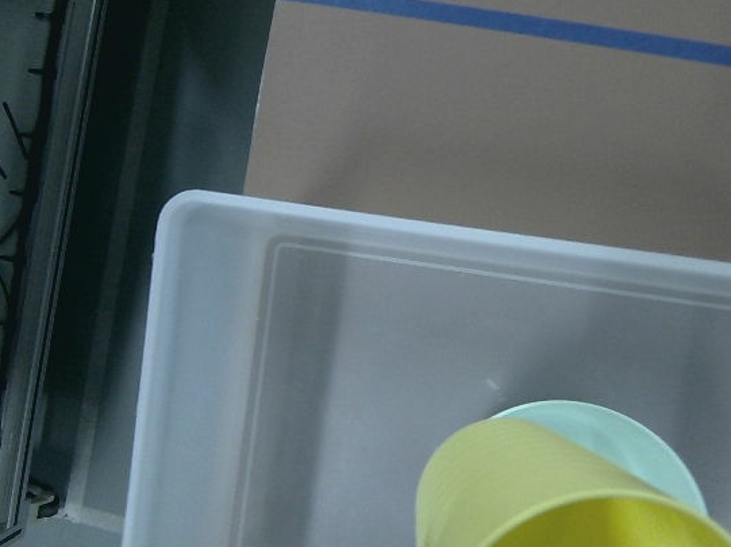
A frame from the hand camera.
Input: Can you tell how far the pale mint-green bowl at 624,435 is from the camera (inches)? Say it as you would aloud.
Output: twelve inches
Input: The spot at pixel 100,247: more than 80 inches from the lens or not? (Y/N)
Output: N
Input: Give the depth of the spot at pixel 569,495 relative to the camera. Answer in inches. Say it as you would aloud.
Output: six inches
